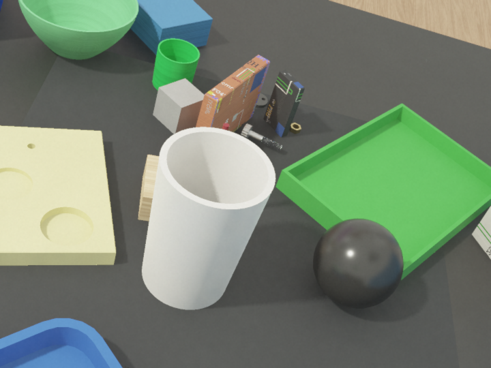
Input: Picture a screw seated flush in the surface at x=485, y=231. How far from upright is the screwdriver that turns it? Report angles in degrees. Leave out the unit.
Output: 90
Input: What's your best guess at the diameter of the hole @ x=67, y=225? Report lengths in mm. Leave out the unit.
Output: 38
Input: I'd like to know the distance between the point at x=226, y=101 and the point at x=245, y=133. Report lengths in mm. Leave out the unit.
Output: 57
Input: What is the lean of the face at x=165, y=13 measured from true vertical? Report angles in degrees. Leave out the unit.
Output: 90
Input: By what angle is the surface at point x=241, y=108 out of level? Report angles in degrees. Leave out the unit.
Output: 90
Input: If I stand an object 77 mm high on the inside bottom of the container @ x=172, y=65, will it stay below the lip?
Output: no
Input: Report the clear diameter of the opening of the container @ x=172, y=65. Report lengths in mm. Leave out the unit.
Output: 36
